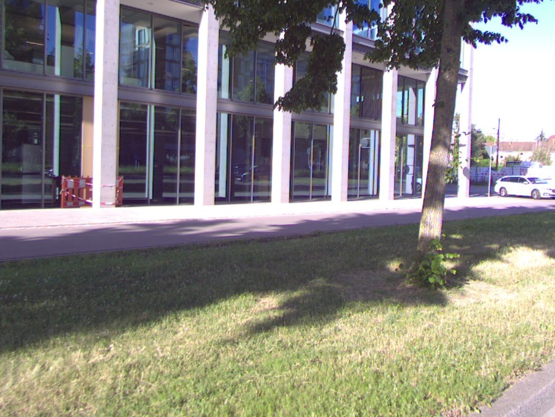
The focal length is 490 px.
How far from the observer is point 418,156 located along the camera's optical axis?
32671mm

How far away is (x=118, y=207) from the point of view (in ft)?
45.8

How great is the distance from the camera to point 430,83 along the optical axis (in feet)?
89.1

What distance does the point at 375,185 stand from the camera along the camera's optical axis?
27020 mm

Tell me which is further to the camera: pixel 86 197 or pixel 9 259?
pixel 86 197

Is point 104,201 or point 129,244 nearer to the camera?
point 129,244

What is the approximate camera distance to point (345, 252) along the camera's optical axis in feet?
27.6

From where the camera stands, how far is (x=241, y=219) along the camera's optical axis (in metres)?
13.0

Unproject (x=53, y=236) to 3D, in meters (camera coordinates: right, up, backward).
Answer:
(-4.21, -0.51, -9.00)

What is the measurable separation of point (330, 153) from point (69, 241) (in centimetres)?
1725

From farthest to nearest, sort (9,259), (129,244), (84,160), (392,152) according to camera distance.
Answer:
(392,152) → (84,160) → (129,244) → (9,259)

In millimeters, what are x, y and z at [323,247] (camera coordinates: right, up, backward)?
(788, -651, -8668)

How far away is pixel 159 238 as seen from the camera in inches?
372

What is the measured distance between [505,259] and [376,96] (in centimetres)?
1940

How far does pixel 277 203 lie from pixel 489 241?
9.01 meters

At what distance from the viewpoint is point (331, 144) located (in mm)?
24323

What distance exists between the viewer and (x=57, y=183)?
1561 cm

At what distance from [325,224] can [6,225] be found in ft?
25.0

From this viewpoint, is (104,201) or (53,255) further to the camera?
(104,201)

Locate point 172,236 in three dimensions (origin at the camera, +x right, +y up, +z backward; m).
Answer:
(-2.12, -0.53, -9.84)

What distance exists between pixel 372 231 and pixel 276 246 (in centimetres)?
331

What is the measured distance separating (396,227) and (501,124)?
64.7m

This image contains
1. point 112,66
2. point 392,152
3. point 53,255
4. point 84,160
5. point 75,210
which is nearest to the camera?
point 53,255
